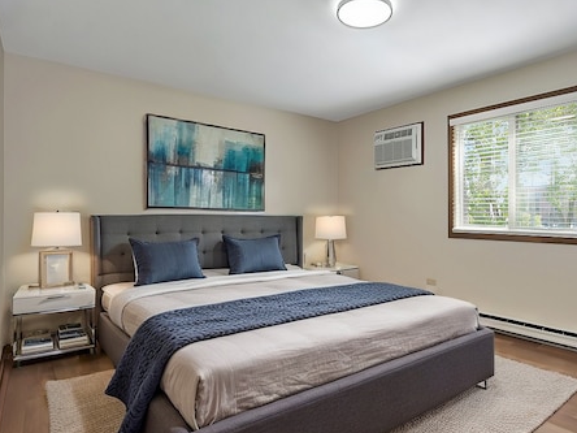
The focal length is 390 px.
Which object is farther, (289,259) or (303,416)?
(289,259)

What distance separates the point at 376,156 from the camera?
4814mm

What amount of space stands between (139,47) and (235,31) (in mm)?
861

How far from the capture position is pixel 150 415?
174 centimetres

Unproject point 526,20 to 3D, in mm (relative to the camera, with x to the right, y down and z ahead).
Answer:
(1632, -1344, 2512)

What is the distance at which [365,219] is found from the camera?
5019 mm

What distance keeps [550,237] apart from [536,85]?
1.34m

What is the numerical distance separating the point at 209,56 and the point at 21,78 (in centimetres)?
159

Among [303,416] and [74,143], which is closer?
[303,416]

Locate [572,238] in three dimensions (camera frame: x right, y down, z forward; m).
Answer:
(2.34, 0.18, 2.96)

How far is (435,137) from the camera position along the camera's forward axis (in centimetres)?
412

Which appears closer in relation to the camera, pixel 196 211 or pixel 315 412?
pixel 315 412

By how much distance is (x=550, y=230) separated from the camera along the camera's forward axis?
3.16 meters

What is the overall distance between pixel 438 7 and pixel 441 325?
2.02m

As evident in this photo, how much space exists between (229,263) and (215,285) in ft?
2.62

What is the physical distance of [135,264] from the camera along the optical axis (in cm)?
364

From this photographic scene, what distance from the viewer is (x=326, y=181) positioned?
5402 mm

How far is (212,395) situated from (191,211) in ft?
9.78

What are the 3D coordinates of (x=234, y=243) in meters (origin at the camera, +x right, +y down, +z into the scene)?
(-0.53, 0.28, 4.10)

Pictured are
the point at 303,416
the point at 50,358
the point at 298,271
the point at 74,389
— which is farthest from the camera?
the point at 298,271

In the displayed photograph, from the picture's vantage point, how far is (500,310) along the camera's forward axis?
3.50 meters

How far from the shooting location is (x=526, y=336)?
3.26 meters

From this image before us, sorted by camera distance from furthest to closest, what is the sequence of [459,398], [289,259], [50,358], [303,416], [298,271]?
1. [289,259]
2. [298,271]
3. [50,358]
4. [459,398]
5. [303,416]
